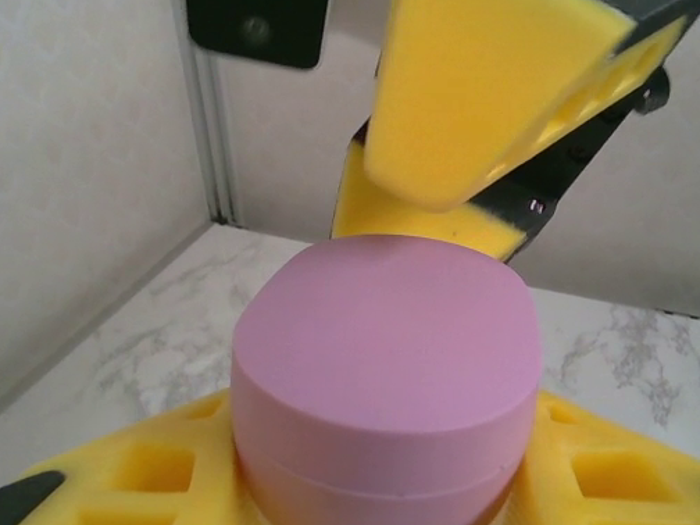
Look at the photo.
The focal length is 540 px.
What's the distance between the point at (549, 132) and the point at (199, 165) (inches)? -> Estimated: 30.7 in.
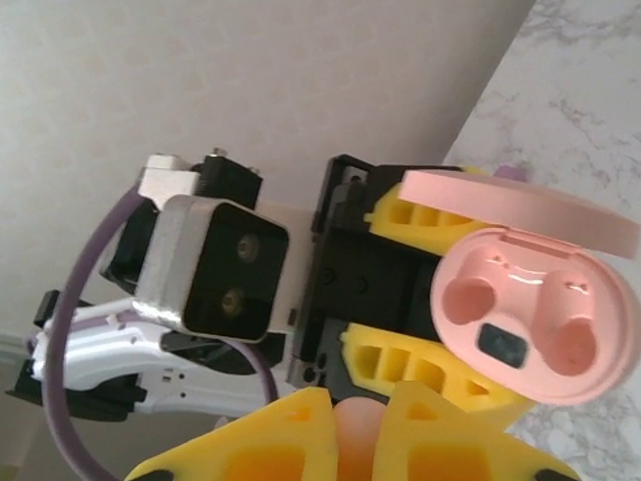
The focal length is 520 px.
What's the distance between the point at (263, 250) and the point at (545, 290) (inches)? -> Estimated: 3.5 in.
